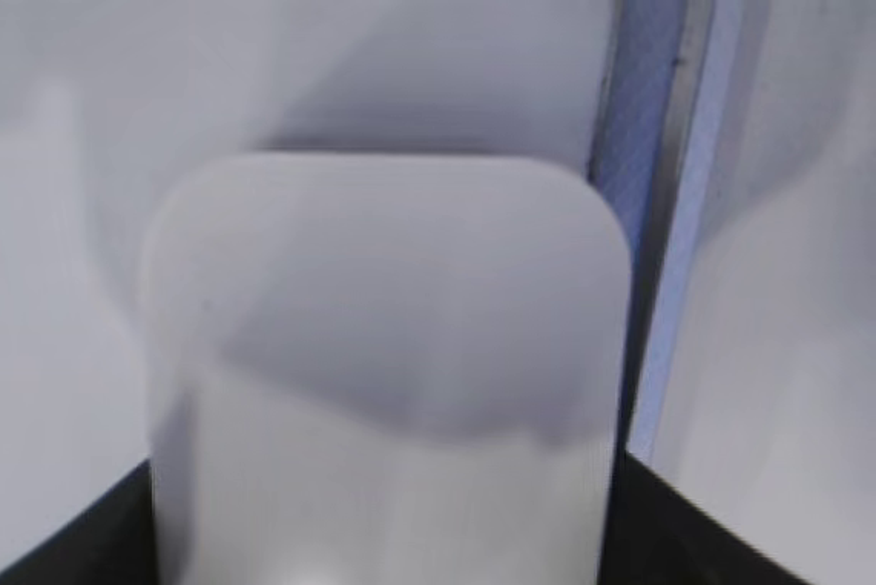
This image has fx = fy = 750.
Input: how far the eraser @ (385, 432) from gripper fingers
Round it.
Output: Roughly 3 centimeters.
